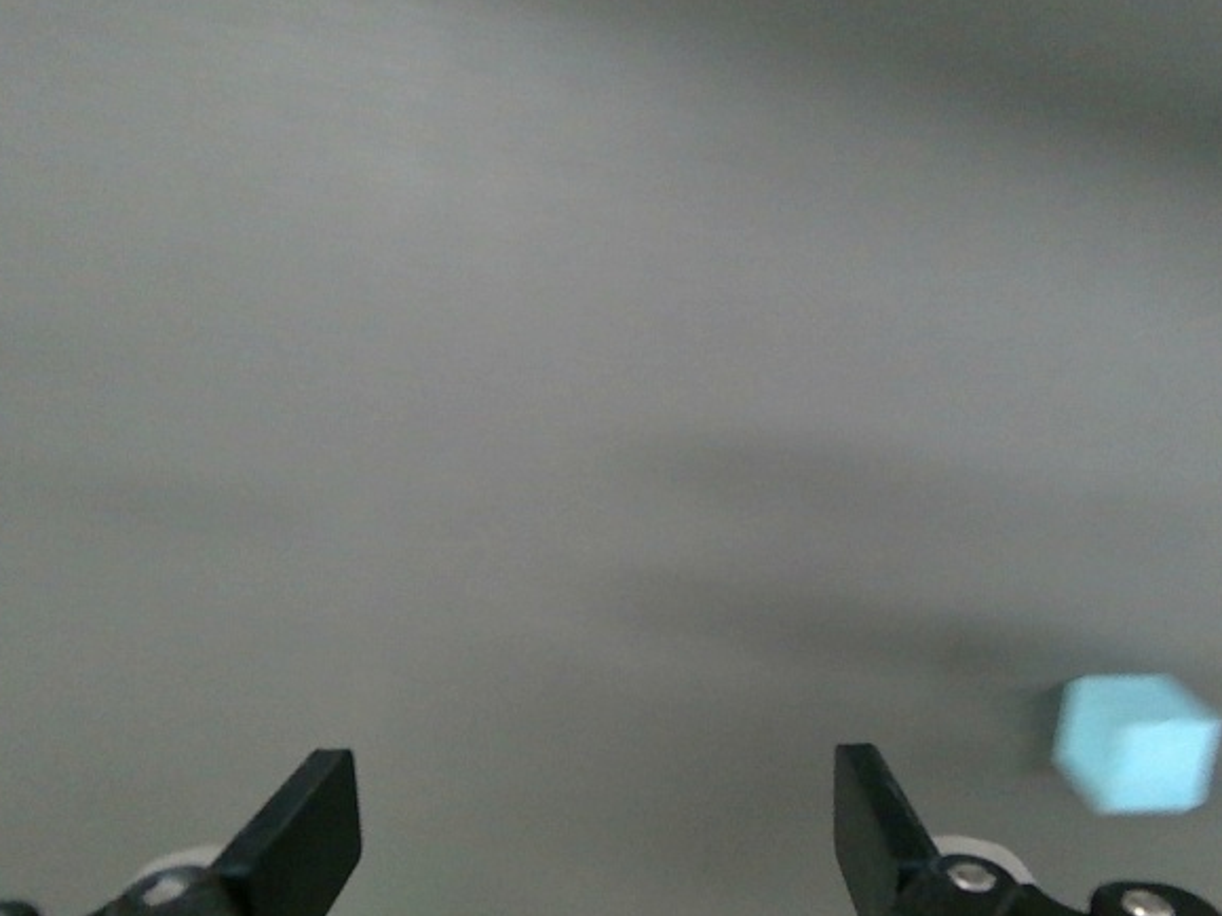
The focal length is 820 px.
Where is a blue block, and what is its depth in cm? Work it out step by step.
Pixel: (1138, 739)
Edge pixels: (1138, 676), (1138, 811)
Size in pixels = 811 − 676 = 135 px
True size ≈ 8.4 cm
Distance = focal length × true size / size in pixels = 820 × 8.4 / 135 = 51.0 cm
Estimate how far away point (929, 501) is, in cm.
50.4
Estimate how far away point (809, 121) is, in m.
0.443
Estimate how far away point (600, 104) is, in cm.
43.9
